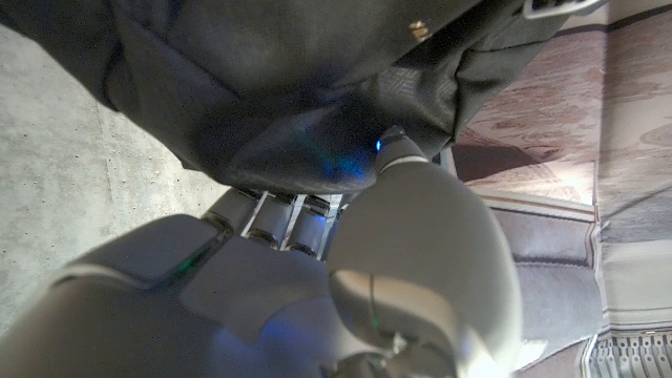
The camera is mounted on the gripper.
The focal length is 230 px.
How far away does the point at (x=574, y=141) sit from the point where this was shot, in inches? The point at (x=574, y=141) sits about 10.9 in away.
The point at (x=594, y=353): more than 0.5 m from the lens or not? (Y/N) N
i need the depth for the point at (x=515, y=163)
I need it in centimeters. Its depth is about 28.2 cm.
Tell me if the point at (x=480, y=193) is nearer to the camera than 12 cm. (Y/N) N
